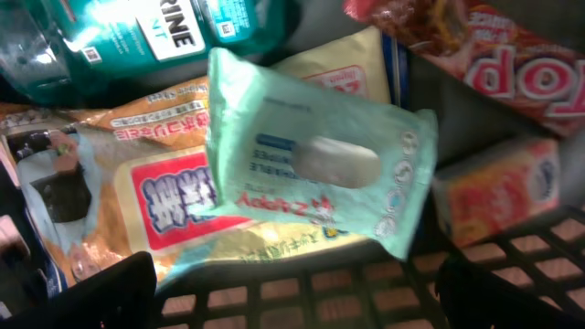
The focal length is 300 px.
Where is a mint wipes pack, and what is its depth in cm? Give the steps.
Pixel: (314, 164)
Opposite edges: (208, 131), (430, 179)
Apparent size = √((430 − 208)² + (179 − 131)²) = 227 px
True size ≈ 11.5 cm
Depth = focal length × true size / apparent size = 300 × 11.5 / 227 = 15.2 cm
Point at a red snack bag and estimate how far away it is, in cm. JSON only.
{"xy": [512, 63], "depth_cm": 16.4}
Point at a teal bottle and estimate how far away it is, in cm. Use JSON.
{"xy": [137, 37], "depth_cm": 13.3}
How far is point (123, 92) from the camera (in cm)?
16.0
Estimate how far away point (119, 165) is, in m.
0.142
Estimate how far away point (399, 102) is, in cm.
17.8
